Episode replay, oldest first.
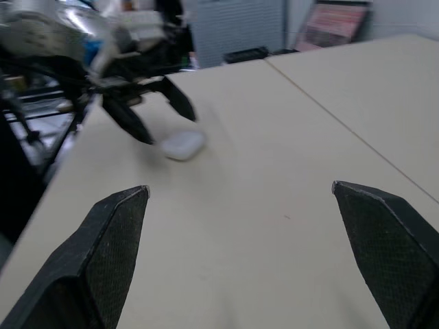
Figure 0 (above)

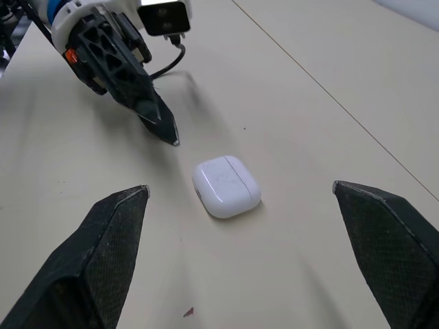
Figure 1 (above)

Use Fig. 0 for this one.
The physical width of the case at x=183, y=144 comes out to 61 millimetres.
